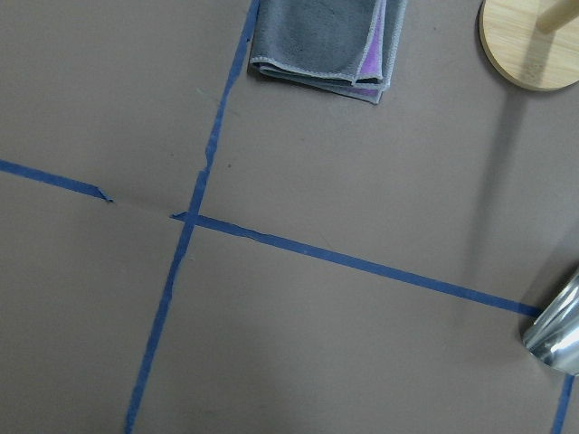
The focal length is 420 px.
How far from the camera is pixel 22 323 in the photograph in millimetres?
381

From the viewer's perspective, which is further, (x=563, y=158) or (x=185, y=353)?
(x=563, y=158)

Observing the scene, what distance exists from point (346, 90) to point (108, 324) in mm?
312

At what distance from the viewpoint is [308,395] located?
39.5cm

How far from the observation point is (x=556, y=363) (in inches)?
15.71

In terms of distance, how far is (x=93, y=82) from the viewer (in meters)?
0.389

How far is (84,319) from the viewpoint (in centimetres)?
38.4

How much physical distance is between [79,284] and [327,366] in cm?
24.4

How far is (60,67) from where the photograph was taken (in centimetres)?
38.8

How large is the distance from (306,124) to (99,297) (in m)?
0.252

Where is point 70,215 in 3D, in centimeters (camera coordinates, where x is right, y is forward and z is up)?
(-20.3, 38.6, 0.0)

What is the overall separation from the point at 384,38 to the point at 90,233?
13.02 inches

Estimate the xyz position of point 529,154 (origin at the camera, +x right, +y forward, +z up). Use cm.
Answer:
(23.6, 41.3, 6.1)

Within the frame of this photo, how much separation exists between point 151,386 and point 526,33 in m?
0.493

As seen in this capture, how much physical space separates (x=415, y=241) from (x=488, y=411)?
0.180 meters

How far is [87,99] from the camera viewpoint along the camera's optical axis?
0.389 metres

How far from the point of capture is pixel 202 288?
1.284 ft

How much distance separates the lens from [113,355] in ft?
1.264

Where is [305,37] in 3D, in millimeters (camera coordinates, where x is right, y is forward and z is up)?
(14, 391, 167)

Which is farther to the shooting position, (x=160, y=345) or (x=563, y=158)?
(x=563, y=158)
